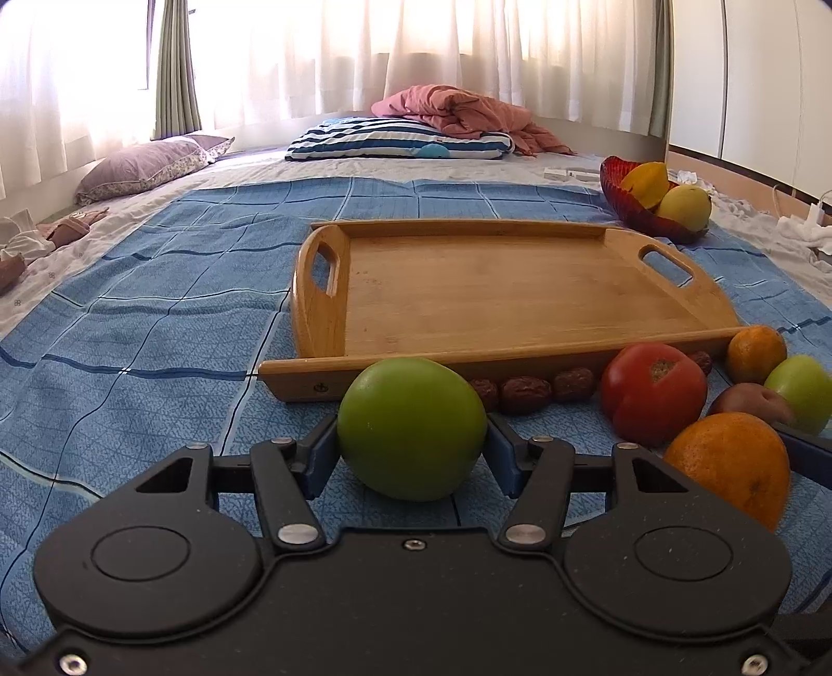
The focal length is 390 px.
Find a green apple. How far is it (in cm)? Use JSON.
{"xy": [410, 428], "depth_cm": 12.1}
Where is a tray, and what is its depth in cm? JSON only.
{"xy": [494, 290], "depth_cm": 30.6}
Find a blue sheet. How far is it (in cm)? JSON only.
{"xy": [155, 323], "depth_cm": 26.4}
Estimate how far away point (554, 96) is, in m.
1.456
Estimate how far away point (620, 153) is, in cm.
158.8
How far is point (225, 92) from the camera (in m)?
1.338
